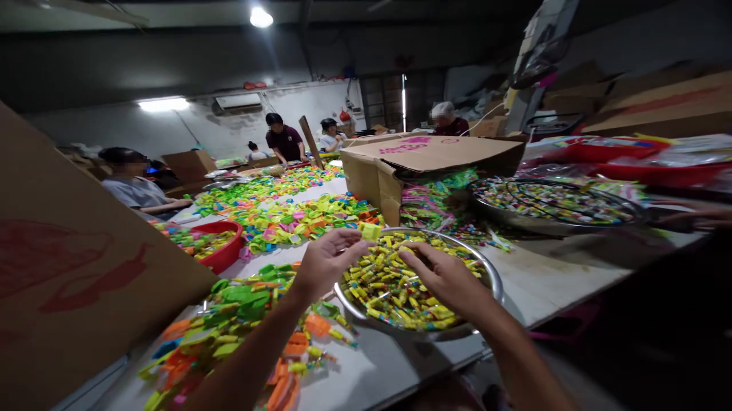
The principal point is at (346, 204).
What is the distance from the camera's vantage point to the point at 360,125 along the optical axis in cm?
519.5

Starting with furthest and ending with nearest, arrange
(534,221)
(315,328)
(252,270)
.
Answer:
(252,270), (534,221), (315,328)

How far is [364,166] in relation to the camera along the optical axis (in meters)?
0.678

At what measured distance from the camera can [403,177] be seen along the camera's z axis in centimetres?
70.7

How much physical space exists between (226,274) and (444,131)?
7.523ft

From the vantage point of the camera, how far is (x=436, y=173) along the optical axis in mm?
756

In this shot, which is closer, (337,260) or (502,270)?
(337,260)

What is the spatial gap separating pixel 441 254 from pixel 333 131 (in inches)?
109.18

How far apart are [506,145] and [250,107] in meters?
5.038

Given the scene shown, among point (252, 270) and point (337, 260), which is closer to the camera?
point (337, 260)

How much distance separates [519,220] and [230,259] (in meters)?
0.946

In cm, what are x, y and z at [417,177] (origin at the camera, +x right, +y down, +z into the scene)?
(29.0, -14.8, 72.5)

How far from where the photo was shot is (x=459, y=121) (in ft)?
5.635

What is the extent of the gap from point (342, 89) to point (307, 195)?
4.903 metres

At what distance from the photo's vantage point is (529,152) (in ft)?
2.904

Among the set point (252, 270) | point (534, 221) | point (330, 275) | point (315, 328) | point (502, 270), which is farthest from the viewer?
point (252, 270)

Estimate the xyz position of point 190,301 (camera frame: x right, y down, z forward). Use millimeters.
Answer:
(-419, 343, 481)

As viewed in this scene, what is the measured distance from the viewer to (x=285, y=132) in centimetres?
212.6

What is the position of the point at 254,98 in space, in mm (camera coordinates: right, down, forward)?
(-1940, -2980, 3767)

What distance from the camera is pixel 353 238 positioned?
285mm

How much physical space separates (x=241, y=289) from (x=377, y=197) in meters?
0.570

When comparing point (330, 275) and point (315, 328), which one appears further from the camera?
point (315, 328)

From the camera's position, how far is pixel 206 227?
766 mm
